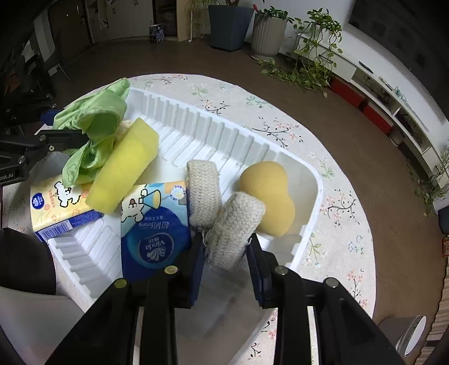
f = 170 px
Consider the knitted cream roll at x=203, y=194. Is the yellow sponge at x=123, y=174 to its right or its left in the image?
left
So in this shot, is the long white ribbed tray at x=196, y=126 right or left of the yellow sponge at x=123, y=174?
right
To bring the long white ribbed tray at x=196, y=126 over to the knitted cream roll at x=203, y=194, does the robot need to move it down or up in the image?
down
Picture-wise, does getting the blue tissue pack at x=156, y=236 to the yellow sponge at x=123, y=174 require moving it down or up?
up
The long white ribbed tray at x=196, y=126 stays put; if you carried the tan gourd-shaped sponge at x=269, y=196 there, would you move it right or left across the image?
left
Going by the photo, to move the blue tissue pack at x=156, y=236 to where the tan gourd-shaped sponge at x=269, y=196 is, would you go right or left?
right
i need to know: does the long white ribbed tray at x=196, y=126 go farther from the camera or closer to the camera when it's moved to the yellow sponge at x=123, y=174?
closer
